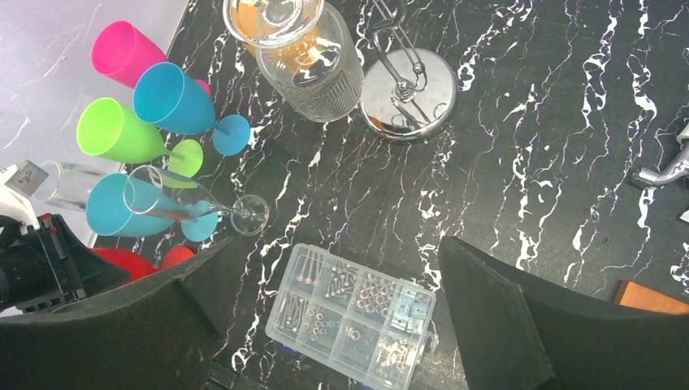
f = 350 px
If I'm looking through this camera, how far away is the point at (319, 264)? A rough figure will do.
477 mm.
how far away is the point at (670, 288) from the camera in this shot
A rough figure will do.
390 mm.
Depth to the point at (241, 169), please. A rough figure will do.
592 mm.
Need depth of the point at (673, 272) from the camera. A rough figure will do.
392 mm.
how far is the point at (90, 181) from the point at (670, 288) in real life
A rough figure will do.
757 mm.
